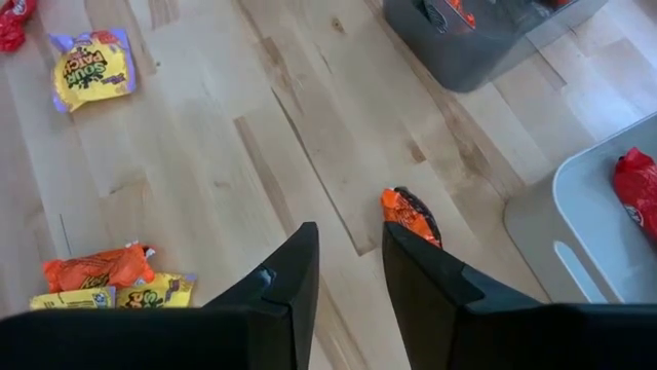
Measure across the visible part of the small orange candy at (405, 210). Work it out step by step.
Real size ≈ 4.6 cm
Opposite edges: (381, 198), (436, 225)
Size in the image = √((436 − 381)² + (225 − 198)²) = 61 px
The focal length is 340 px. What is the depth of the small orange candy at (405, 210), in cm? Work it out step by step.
Distance = focal length × real size / size in the image = 340 × 4.6 / 61 = 25.6 cm
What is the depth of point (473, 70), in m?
0.256
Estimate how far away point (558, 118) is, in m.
0.281
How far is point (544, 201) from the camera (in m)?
0.195
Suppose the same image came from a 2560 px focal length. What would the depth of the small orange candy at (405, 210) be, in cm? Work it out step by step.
Distance = focal length × real size / size in the image = 2560 × 4.6 / 61 = 193.0 cm
